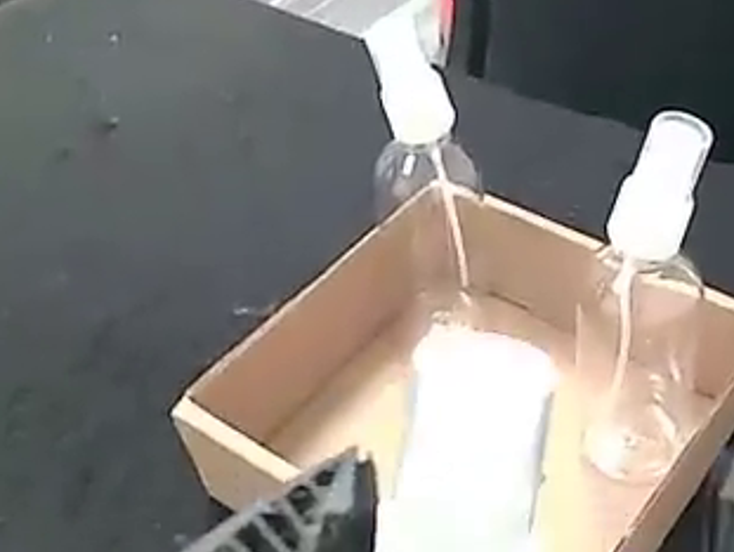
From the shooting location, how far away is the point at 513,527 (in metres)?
0.128

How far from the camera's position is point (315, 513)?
11.1 centimetres

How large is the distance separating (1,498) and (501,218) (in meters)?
0.214

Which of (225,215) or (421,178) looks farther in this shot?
(225,215)

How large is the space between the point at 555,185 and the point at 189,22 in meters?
0.256

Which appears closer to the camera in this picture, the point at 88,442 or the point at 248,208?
the point at 88,442

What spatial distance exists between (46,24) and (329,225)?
0.865 feet

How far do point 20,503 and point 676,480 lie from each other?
0.238m

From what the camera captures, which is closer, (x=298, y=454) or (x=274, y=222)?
(x=298, y=454)

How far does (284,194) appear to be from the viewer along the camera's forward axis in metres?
0.508

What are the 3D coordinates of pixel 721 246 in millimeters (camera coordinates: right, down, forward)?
(150, -13, 442)

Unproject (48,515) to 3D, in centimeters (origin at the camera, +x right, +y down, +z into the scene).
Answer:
(-11.5, 8.7, 39.9)

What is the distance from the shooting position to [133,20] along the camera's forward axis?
0.639 meters

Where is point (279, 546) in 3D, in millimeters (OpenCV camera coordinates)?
(-8, 26, 104)

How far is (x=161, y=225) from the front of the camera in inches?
19.94

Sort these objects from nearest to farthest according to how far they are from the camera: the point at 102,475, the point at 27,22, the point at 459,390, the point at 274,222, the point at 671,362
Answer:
the point at 459,390 → the point at 671,362 → the point at 102,475 → the point at 274,222 → the point at 27,22

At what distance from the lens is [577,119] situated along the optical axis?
1.699 ft

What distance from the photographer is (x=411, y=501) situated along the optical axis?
0.128 m

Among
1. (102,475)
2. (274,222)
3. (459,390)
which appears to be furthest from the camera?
(274,222)

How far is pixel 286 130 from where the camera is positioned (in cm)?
54.2

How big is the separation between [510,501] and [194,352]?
33.0 cm

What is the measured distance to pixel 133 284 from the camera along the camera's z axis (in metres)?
0.480

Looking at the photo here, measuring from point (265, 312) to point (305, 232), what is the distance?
1.94 inches
